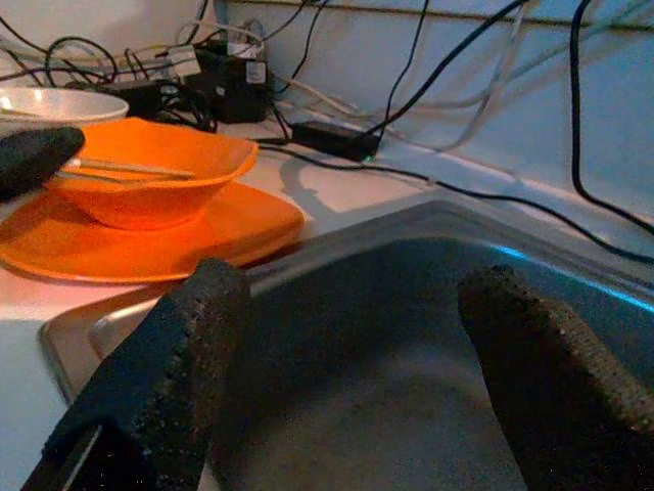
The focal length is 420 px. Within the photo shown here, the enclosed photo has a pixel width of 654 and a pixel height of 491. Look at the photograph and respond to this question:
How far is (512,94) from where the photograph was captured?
44.3cm

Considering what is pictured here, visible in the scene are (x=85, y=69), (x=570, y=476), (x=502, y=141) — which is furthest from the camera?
(x=85, y=69)

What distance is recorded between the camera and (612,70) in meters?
0.371

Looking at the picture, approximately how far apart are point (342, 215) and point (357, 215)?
0.050 ft

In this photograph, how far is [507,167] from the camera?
47.8 cm

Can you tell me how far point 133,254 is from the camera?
30.3 centimetres

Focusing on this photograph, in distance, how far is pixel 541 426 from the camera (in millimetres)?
72

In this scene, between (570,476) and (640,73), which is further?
(640,73)

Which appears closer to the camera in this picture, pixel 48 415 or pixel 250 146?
pixel 48 415

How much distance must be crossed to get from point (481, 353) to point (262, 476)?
30.6cm

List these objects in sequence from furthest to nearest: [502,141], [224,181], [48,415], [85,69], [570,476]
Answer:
[85,69], [502,141], [224,181], [48,415], [570,476]

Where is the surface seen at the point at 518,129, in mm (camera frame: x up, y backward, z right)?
(123, -452, 214)

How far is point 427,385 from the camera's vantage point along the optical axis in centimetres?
43.5

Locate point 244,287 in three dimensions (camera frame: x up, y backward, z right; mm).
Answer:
(-11, -98, -19)

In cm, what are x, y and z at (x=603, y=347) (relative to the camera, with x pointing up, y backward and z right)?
(-1.8, -6.8, 4.7)

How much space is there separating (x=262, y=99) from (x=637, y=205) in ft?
1.896

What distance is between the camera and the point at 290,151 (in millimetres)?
585

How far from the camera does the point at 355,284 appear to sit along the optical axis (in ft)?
1.220

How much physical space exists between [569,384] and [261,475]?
1.078 feet

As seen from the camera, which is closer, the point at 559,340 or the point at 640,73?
the point at 559,340

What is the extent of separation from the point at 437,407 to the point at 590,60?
36.5 cm

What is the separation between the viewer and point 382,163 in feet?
1.907

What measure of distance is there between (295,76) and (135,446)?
72.5 centimetres
